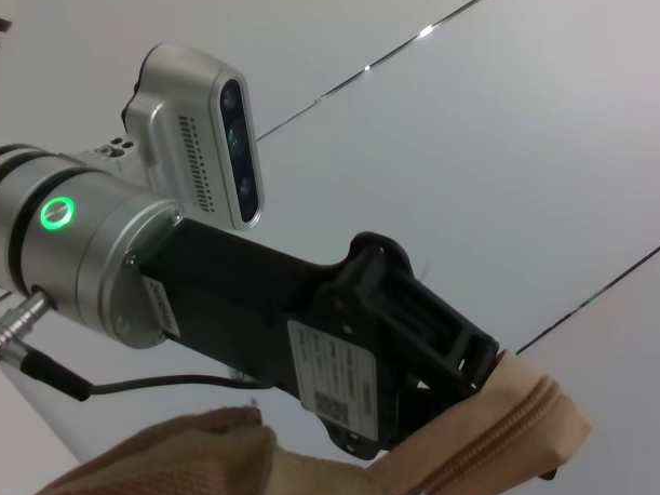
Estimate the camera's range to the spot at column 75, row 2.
67.5 cm
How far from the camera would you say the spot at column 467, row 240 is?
77.0 cm
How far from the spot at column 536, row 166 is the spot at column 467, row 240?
12.0 cm
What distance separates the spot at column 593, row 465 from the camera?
68.2 cm
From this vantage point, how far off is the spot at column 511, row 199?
77.3 cm
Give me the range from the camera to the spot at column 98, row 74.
68.3 cm
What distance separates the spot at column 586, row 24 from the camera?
76.7 cm
